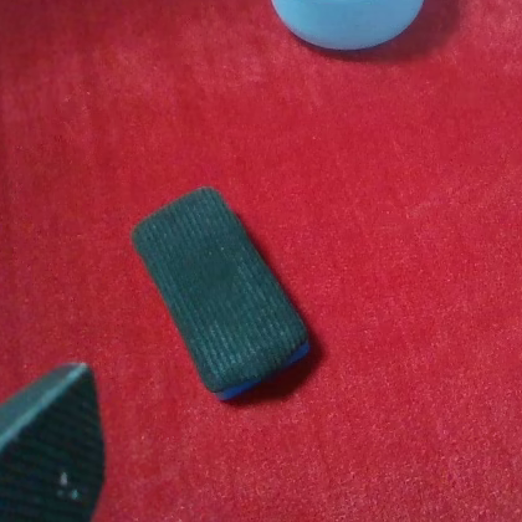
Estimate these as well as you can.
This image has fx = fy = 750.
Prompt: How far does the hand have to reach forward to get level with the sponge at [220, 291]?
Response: ~0.24m

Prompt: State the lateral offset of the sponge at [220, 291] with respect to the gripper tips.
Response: Left 0.08m

